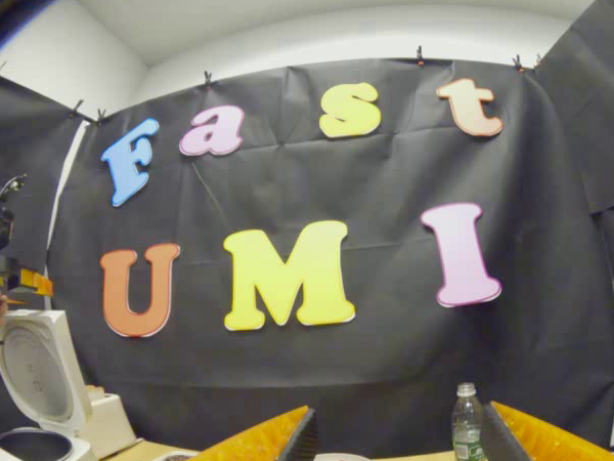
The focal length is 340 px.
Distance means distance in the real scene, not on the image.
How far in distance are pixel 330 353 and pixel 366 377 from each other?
0.118 m

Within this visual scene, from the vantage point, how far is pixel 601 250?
656 mm

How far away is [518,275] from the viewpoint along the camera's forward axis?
2.455ft

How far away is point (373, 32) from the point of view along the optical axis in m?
1.304

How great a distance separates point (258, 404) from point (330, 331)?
1.005 ft

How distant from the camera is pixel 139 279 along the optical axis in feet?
3.124

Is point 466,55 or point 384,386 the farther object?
point 466,55

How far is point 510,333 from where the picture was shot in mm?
698

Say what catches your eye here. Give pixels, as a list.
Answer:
- clear plastic bottle [468,433]

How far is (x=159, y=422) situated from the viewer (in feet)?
2.530

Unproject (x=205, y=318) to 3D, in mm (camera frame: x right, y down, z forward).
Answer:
(-302, 265, 883)

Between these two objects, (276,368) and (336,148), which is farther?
(336,148)

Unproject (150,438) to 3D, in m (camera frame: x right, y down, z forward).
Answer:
(-0.554, 0.675, 0.750)

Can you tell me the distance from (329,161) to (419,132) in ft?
0.986

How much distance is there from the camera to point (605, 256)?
644 millimetres

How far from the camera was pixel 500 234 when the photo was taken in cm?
78.4

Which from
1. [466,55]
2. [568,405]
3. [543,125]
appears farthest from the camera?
[466,55]
